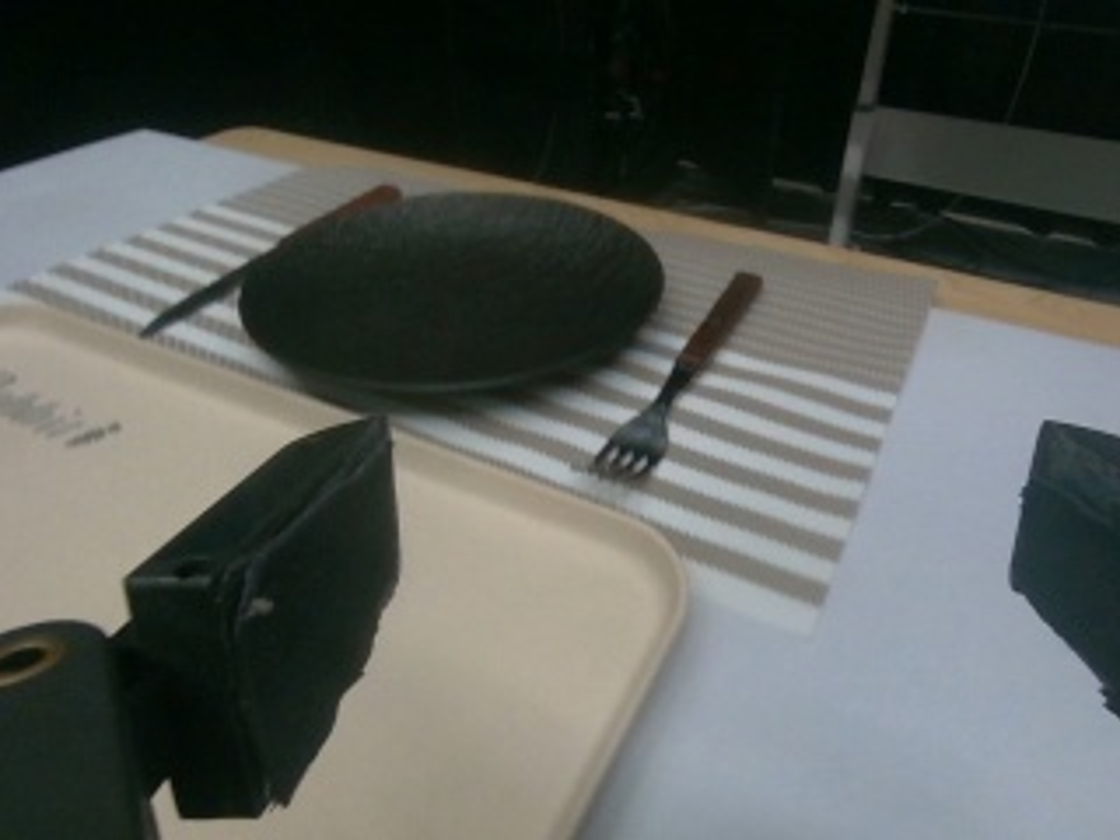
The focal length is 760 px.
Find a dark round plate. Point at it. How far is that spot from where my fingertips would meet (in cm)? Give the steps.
Where the fingertips would meet: pixel (688, 463), depth ≈ 11.2 cm
Dark round plate: pixel (453, 292), depth ≈ 40.2 cm
Ahead = object depth - fingertip depth = 40.2 - 11.2 = 29.0 cm
Right of the fingertips ≈ -10.1 cm
Down from the fingertips ≈ -7.4 cm
Straight-line distance = sqrt(ahead^2 + right^2 + down^2) = sqrt(29.0^2 + (-10.1)^2 + (-7.4)^2) = 31.6 cm
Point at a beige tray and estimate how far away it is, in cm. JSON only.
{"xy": [47, 474], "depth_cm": 29.0}
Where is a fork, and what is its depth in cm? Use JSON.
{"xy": [684, 376], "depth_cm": 35.4}
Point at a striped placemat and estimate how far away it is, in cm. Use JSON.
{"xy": [782, 463], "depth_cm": 31.1}
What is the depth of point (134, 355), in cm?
34.5
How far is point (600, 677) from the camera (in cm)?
22.8
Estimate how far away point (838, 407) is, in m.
0.343
